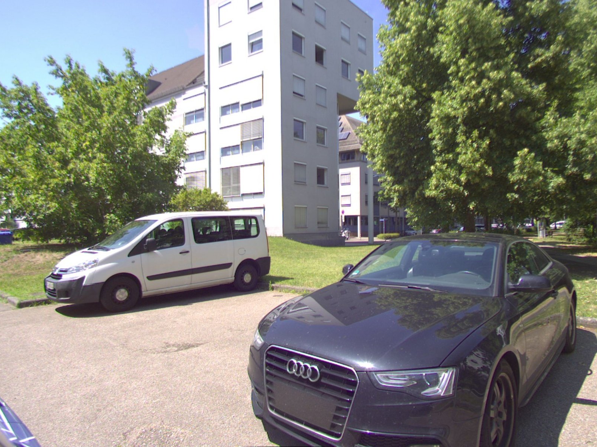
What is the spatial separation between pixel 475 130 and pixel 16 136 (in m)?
19.2

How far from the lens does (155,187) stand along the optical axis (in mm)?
14714

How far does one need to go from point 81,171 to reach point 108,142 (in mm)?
1526

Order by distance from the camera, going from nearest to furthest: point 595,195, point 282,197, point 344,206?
point 595,195 < point 282,197 < point 344,206

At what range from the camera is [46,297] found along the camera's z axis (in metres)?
6.82

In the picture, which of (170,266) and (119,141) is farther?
(119,141)

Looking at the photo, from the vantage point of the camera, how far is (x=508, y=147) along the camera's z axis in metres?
10.7

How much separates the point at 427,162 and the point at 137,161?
10.5 meters

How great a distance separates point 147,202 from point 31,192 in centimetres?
506

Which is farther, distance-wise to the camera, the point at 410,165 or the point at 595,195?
the point at 410,165

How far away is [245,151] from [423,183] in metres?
17.9

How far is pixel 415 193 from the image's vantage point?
1230 centimetres

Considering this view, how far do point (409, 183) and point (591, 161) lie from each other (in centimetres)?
457

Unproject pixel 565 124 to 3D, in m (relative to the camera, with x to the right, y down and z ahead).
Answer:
(6.81, -2.45, 9.62)

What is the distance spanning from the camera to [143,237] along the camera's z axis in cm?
727

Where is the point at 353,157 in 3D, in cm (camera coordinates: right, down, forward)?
(865, -1012, 5891)

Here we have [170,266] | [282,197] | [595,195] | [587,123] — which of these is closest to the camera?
[170,266]

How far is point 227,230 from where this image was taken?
1051 cm

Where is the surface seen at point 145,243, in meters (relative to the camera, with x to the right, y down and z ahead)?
(-2.98, 0.38, 7.19)

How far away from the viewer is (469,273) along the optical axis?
4784 millimetres

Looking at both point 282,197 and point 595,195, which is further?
point 282,197

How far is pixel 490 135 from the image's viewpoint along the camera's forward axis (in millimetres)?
10398

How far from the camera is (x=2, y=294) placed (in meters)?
8.39
